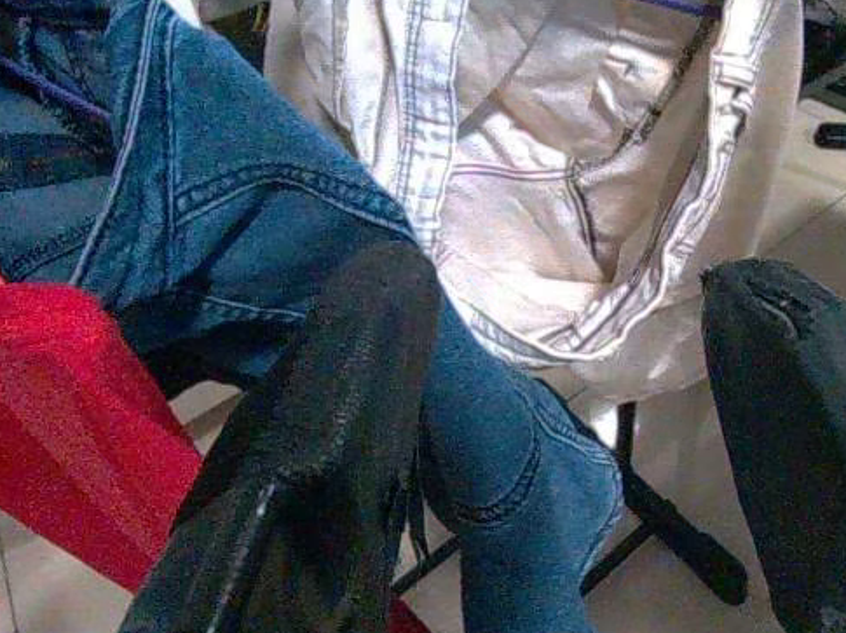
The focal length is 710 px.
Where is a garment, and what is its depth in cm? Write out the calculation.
Position in the image: (576, 143)
Edges: (266, 62), (783, 141)
Apparent size = √((783 − 266)² + (141 − 62)²) = 523 px
Actual size ≈ 33.9 cm
Depth = focal length × actual size ÷ apparent size = 710 × 33.9 ÷ 523 = 46.0 cm
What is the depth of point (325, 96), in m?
0.445
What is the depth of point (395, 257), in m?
0.095
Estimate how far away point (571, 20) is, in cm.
43.9
